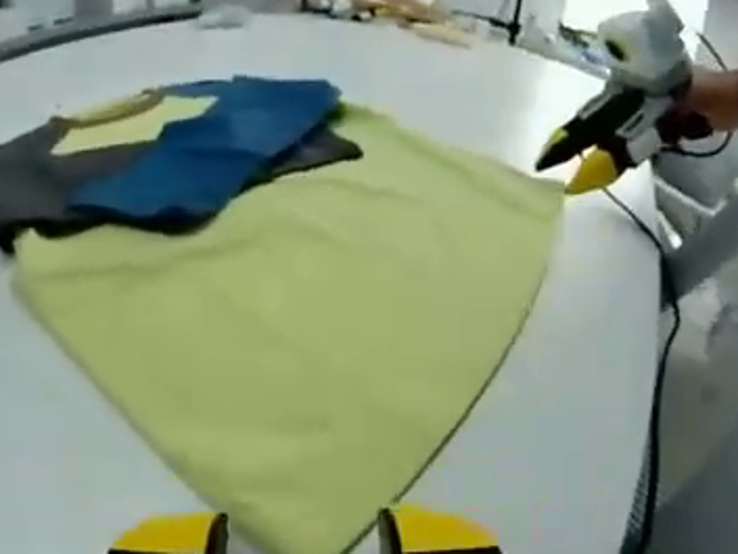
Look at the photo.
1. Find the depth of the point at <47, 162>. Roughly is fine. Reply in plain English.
From where the picture was taken, the point at <47, 162> is about 27 cm away.
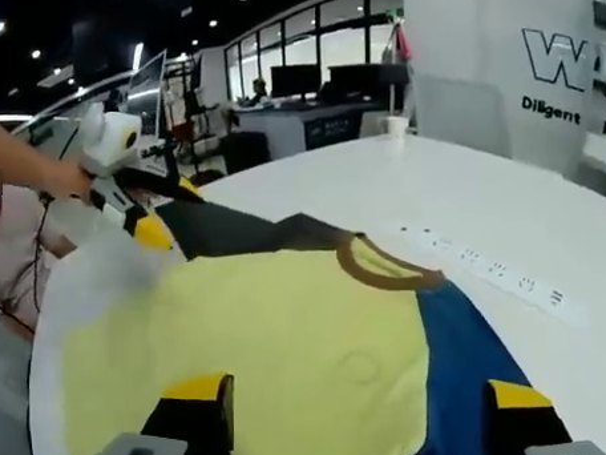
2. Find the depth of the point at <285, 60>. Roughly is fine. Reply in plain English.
From where the picture was taken, the point at <285, 60> is about 460 cm away.
